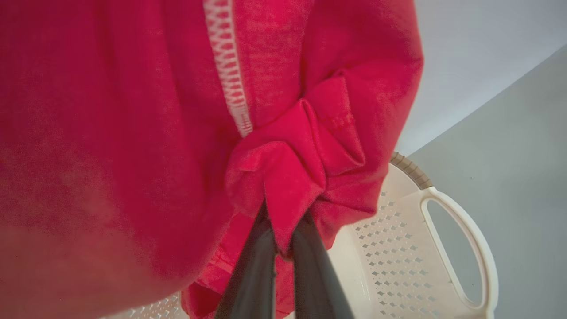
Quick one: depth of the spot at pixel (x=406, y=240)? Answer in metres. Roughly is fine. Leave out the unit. 0.26
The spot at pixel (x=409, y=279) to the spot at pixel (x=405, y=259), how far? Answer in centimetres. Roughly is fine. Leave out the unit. 2
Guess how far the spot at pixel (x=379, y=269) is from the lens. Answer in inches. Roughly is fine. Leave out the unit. 11
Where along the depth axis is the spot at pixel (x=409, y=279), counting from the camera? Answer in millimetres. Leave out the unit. 250
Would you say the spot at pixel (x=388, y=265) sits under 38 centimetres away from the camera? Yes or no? yes
